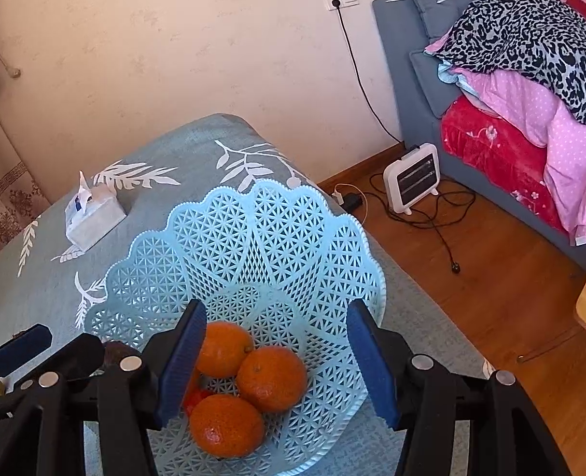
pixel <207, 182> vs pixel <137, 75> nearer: pixel <207, 182>
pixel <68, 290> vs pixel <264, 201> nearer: pixel <264, 201>
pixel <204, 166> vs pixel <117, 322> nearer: pixel <117, 322>
